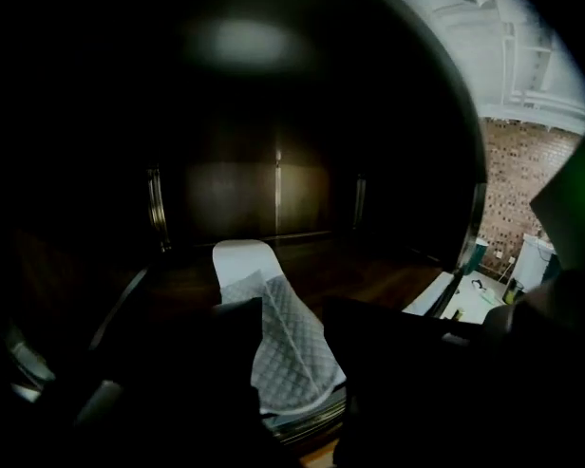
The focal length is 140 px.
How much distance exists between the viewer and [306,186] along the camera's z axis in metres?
0.442

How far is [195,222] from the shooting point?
348 mm

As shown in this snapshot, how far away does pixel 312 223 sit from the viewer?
1.619 feet

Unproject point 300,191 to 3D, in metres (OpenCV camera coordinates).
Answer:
(0.025, -0.135, 0.439)

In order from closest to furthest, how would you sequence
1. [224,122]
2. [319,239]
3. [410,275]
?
[410,275] → [224,122] → [319,239]

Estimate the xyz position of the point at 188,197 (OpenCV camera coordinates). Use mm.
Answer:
(-273, -94, 323)

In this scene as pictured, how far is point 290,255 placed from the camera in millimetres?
340

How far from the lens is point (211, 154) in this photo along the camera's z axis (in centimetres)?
31.2

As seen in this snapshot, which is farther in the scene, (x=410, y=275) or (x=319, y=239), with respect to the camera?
(x=319, y=239)

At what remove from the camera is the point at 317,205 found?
480 millimetres

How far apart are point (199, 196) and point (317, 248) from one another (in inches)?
13.57

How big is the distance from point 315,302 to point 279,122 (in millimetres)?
445

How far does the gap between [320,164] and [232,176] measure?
27.7 centimetres

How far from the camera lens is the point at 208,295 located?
19.9cm

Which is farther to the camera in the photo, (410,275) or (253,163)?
(253,163)

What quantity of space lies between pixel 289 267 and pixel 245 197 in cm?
22.9

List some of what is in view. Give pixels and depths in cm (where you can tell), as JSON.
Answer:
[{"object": "dark wooden shelf", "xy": [371, 275], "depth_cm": 25.8}, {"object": "grey quilted slipper", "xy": [287, 351]}]

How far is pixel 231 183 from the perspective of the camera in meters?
0.356
